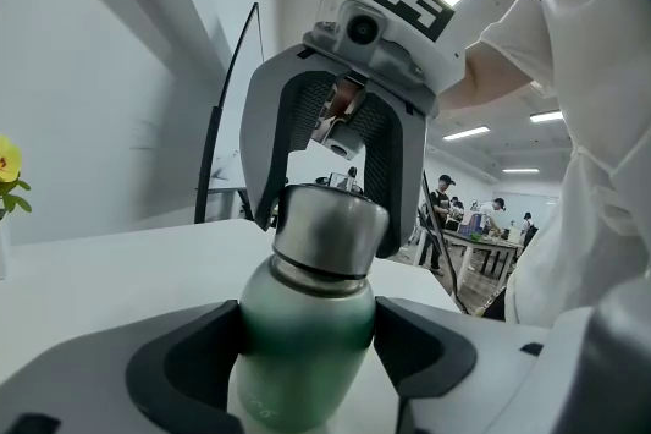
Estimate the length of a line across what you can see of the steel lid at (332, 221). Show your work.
Real size ≈ 3.7 cm
Opposite edges: (321, 272), (340, 190)
Size in the image = √((340 − 321)² + (272 − 190)²) = 84 px
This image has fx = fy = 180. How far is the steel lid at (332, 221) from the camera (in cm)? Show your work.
Distance = focal length × real size / size in the image = 180 × 3.7 / 84 = 7.9 cm
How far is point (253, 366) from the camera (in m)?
0.08
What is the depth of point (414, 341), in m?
0.06
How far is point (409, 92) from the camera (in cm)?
10.5
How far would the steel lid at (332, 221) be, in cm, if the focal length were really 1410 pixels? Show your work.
Distance = focal length × real size / size in the image = 1410 × 3.7 / 84 = 62.1 cm
